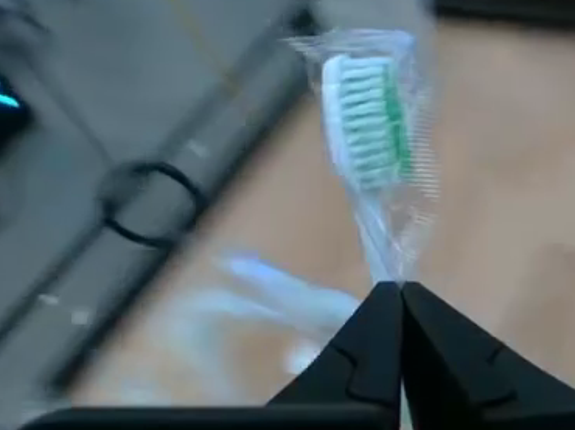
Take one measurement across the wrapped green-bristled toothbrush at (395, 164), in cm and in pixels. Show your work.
Actual span ≈ 21.9 cm
Edge pixels: (346, 29), (423, 241)
Span in the image = √((423 − 346)² + (241 − 29)²) = 226 px
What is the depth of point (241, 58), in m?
2.187
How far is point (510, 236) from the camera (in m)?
0.419
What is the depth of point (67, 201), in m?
1.855
